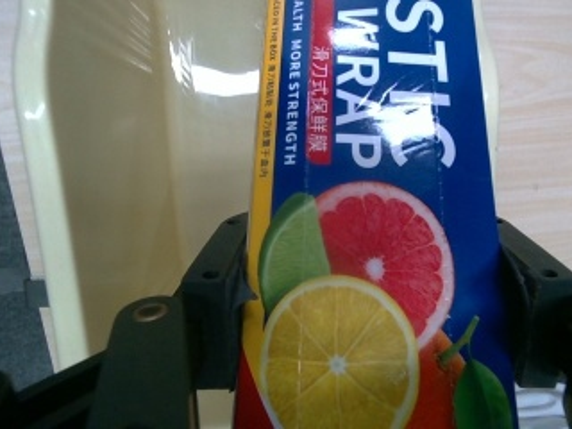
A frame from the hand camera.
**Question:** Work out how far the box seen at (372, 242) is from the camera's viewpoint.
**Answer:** 8.3cm

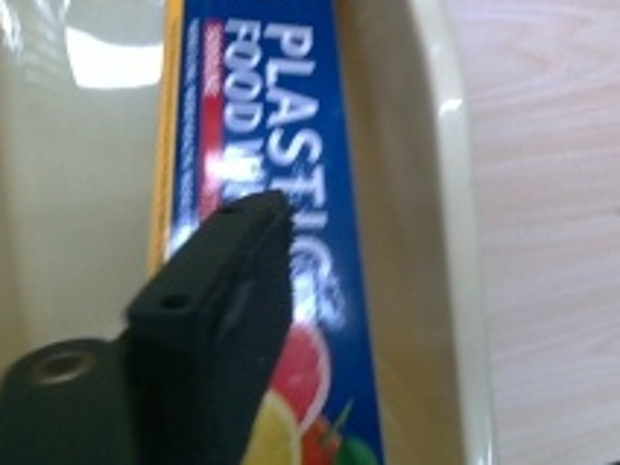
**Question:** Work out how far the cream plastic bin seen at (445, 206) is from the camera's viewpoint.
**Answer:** 16.3cm

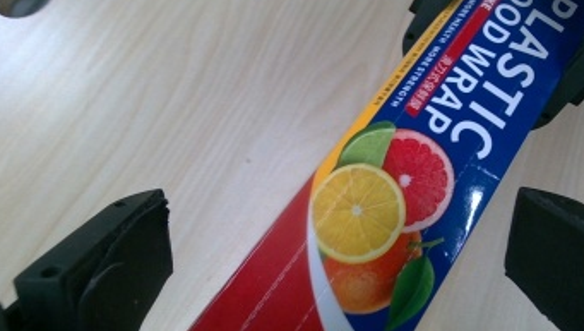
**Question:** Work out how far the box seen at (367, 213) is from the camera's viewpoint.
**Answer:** 11.6cm

